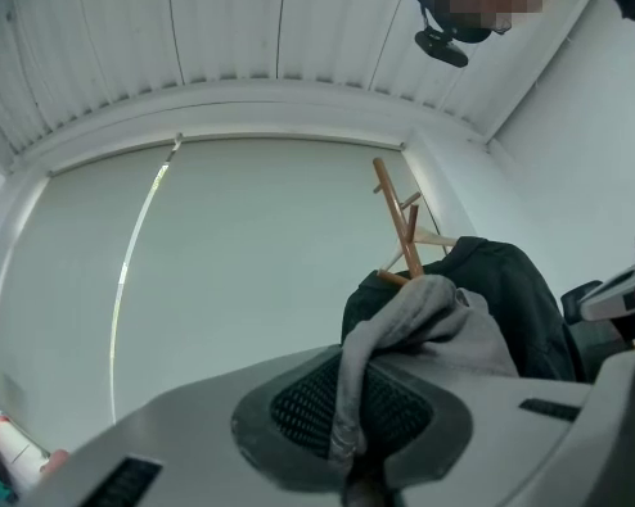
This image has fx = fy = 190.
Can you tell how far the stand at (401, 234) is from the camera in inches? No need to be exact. The depth of the stand at (401, 234) is 18 inches.
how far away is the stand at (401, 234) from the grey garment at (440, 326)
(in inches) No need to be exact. The distance of the grey garment at (440, 326) from the stand at (401, 234) is about 15 inches.
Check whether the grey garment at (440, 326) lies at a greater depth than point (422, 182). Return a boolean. false
